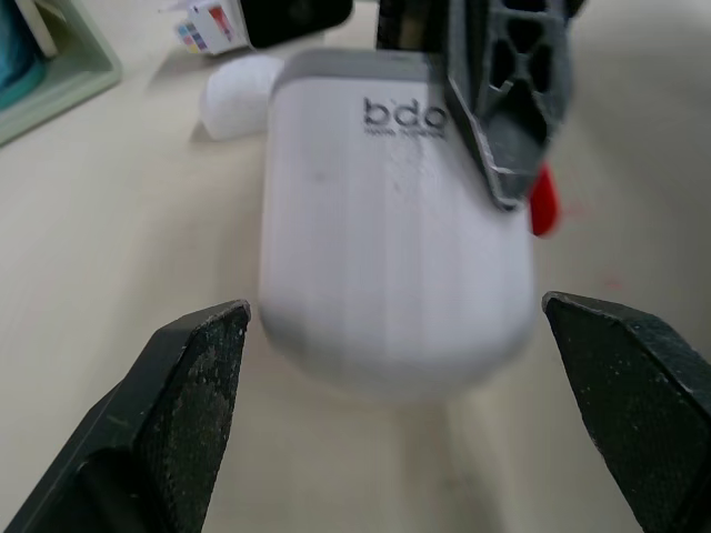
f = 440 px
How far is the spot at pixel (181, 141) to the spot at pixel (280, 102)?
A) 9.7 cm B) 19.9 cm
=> B
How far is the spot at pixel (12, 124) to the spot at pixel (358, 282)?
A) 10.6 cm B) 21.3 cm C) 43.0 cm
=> C
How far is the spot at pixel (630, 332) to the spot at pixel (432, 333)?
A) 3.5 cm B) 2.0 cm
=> A
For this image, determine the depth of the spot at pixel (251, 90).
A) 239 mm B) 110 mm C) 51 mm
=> A
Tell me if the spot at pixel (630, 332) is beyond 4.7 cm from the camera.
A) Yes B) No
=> A
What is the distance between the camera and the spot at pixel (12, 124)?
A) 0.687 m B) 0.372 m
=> B
